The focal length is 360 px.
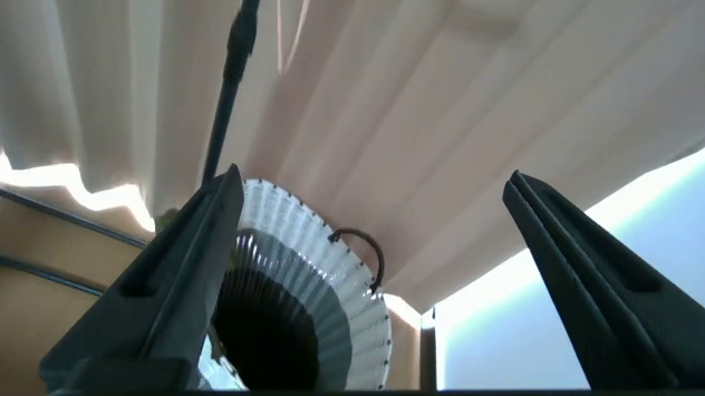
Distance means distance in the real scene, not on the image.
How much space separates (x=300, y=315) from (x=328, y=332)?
0.116m

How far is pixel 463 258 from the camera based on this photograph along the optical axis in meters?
1.002

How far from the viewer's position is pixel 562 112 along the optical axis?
673 millimetres

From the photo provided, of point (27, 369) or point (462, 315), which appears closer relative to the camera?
point (27, 369)

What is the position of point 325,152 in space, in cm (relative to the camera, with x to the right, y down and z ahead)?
(-6.6, -11.0, 88.7)

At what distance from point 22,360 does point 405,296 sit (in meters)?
0.959

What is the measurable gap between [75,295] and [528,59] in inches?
42.53

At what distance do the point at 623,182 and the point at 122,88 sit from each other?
106.9cm

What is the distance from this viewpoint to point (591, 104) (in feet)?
2.140

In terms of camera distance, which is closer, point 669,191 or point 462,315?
point 669,191

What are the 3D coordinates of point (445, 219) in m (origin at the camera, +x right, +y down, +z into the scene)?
(0.236, 0.055, 0.923)

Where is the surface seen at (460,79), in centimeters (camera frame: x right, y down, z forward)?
(20.2, -22.0, 68.1)

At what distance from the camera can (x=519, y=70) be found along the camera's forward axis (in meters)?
0.649

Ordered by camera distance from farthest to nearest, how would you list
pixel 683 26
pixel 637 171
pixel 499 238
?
pixel 499 238 > pixel 637 171 > pixel 683 26

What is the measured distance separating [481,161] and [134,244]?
0.893m

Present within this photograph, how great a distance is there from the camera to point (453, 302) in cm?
112.7

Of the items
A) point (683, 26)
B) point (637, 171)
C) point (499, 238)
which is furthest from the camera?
point (499, 238)

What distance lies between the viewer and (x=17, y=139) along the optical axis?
34.93 inches

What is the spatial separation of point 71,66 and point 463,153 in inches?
33.17

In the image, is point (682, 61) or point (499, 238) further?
point (499, 238)

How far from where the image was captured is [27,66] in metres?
0.754

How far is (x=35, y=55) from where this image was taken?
0.741m

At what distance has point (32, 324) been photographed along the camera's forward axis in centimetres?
77.5
